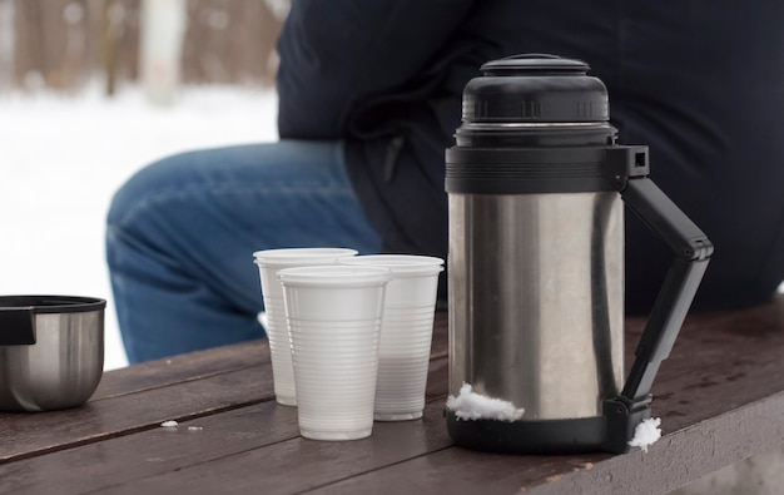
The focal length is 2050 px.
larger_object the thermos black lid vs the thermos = The thermos.
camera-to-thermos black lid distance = 1.23 metres.
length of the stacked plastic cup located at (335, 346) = 0.11 metres.
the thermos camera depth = 1.23 metres.
